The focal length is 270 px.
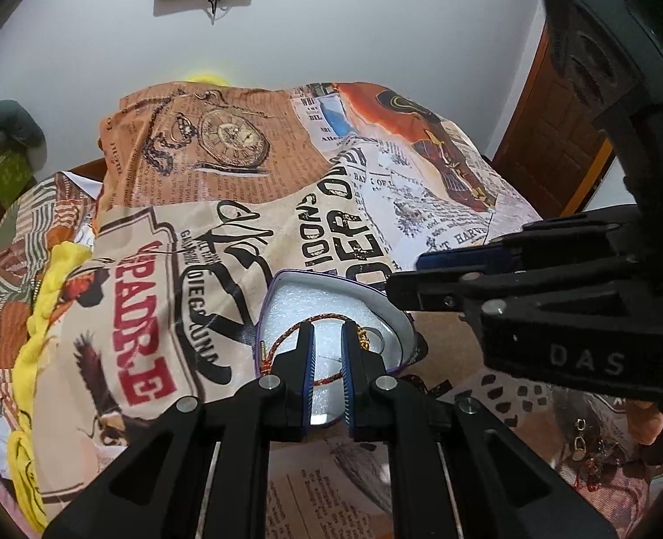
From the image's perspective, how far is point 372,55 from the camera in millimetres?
1016

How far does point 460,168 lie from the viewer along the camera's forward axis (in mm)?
437

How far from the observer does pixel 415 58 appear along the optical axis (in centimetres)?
107.1

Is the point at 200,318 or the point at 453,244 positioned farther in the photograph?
the point at 453,244

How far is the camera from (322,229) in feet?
0.789

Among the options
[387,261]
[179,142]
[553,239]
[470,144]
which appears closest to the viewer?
[553,239]

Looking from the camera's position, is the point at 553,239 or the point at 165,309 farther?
the point at 165,309

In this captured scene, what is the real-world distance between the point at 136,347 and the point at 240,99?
1.712 ft

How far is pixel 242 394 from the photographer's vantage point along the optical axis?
2.85 inches

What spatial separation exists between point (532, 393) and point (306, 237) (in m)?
0.216

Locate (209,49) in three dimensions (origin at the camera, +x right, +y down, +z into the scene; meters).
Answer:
(-0.509, -0.912, 0.761)

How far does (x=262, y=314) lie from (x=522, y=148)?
7.029 ft

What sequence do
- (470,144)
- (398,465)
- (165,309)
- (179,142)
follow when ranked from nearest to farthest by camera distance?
1. (398,465)
2. (165,309)
3. (179,142)
4. (470,144)

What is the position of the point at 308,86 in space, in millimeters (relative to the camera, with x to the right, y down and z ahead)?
(-59, -481, 593)

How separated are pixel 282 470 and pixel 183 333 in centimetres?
10.8

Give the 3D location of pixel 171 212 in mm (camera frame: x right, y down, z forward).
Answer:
(-210, -74, 303)

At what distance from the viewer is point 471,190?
379 millimetres

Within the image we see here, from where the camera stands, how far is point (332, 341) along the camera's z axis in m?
0.161

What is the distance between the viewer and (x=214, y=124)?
360 mm

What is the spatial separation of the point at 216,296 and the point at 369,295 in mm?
108

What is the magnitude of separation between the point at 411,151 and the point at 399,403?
40.7 cm

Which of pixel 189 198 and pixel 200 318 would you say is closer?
pixel 200 318

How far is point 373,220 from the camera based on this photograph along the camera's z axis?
264mm
